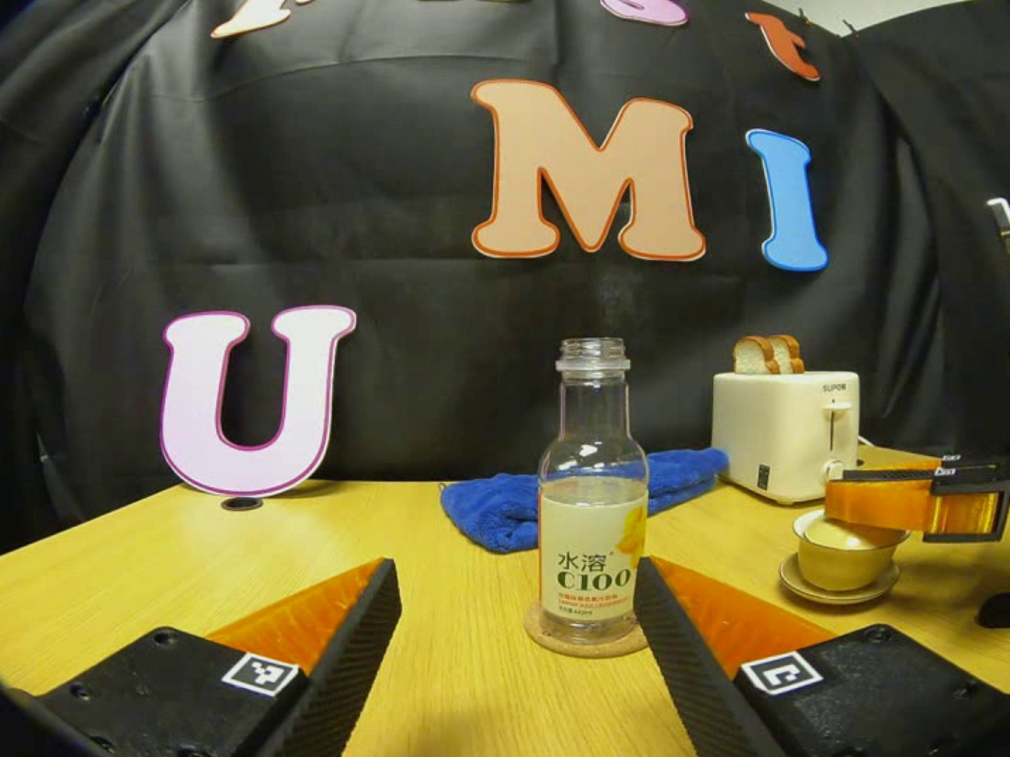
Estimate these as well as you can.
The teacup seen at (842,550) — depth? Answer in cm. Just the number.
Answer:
19.8
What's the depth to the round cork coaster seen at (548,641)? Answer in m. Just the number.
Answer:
0.217
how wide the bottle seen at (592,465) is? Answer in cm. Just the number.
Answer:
5.3
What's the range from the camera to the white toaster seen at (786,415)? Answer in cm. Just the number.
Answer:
41.4
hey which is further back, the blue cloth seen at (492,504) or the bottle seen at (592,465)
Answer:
blue cloth
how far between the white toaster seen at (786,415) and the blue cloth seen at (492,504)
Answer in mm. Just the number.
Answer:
318
